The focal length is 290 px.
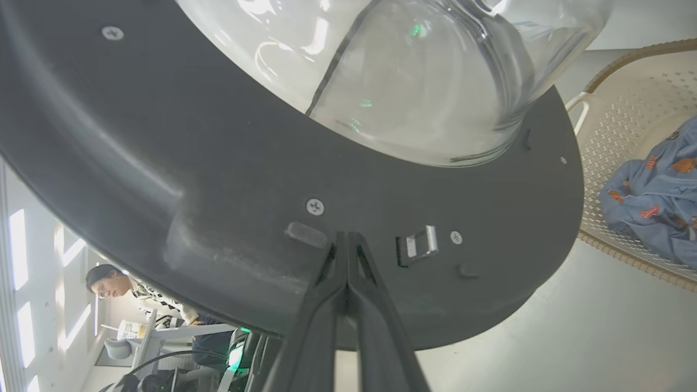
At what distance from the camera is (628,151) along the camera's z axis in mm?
407

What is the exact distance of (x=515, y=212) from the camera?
0.528 feet

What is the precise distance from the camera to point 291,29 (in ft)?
0.44

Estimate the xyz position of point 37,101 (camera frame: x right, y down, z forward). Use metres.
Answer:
(-0.099, -0.030, 0.084)

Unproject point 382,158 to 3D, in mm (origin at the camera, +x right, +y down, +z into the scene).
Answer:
(16, -18, 140)

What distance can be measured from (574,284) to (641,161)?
0.20 m

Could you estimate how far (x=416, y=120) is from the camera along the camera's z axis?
156mm

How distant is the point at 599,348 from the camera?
0.41 metres

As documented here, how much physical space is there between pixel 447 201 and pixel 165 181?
119 millimetres

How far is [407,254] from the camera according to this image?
0.12 m

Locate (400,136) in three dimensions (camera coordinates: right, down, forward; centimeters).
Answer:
(2.7, -3.1, 15.3)

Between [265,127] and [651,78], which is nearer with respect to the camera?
[265,127]

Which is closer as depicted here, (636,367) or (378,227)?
(378,227)

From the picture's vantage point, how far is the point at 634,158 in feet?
1.33

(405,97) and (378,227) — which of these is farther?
(405,97)

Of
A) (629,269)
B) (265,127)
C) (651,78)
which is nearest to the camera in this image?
(265,127)

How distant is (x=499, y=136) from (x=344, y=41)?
4.13 inches

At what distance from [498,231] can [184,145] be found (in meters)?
0.15

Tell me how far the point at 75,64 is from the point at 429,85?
0.502 ft

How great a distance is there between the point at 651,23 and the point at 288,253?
0.50 m

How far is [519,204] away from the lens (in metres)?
0.17

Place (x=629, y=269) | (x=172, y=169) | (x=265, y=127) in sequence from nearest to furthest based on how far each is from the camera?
(x=172, y=169), (x=265, y=127), (x=629, y=269)

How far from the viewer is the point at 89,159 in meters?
0.09
